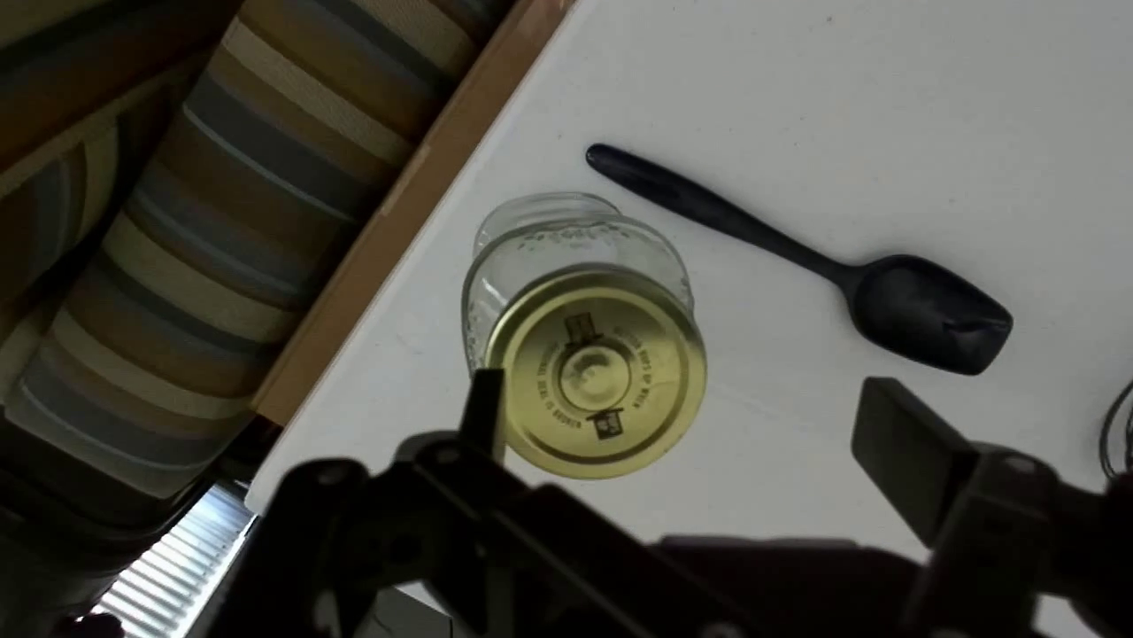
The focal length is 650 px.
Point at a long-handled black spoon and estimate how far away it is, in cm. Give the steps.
Position in the image: (820, 264)
Endpoints: (586, 153), (1000, 348)
Size in the image = sqrt((1000 - 586)**2 + (348 - 153)**2) = 458 px
Actual size ~ 24.7 cm
Distance = focal length * actual size / size in the image = 650 * 24.7 / 458 = 35.1 cm
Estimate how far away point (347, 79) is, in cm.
36.6
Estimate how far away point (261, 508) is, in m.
0.390
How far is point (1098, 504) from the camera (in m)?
0.112
